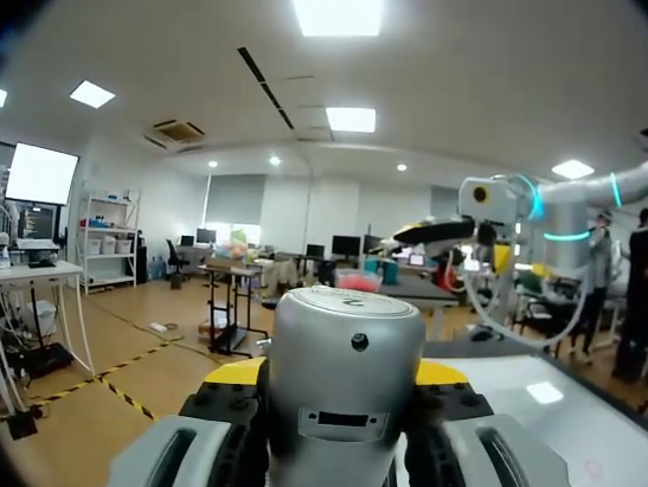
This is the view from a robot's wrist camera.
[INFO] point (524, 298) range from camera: 1.89 meters
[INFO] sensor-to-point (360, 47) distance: 1.62 meters
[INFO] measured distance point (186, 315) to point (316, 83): 3.02 meters
